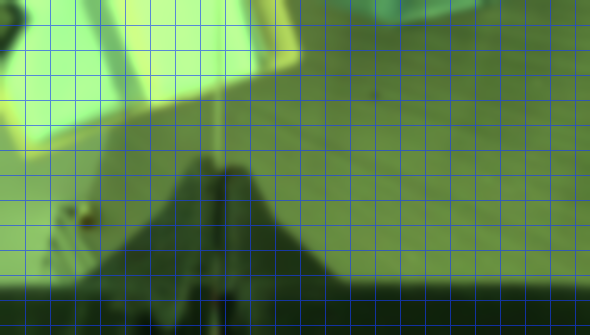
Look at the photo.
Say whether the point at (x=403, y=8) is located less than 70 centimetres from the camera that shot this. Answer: yes
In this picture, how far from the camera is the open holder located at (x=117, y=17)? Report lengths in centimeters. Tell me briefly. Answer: About 29.3 centimetres from the camera.
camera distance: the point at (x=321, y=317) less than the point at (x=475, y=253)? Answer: yes
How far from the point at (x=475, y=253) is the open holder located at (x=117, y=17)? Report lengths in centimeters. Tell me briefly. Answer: roughly 21.0 centimetres
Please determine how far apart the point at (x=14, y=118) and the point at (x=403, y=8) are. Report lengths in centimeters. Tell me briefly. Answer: Close to 21.4 centimetres.
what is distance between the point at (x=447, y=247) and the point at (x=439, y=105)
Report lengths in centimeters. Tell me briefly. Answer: 7.8 centimetres or so.
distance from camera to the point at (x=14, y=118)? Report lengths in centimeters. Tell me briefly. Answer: 31.6 centimetres or so.
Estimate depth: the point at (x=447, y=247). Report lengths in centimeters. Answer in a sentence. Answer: It's 35.5 centimetres away.
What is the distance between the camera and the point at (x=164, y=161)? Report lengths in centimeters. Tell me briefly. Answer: Roughly 63.0 centimetres.
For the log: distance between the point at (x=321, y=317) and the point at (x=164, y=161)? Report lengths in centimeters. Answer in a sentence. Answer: That's roughly 60.9 centimetres.
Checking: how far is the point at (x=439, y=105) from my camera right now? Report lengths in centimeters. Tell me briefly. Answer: 37.2 centimetres or so.
